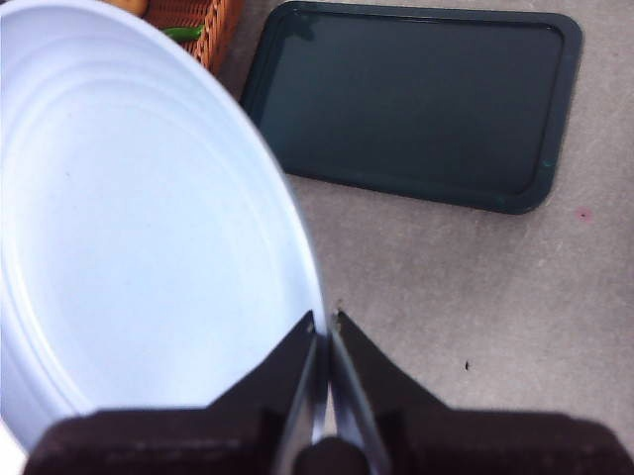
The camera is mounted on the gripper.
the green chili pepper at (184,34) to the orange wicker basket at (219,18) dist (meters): 0.074
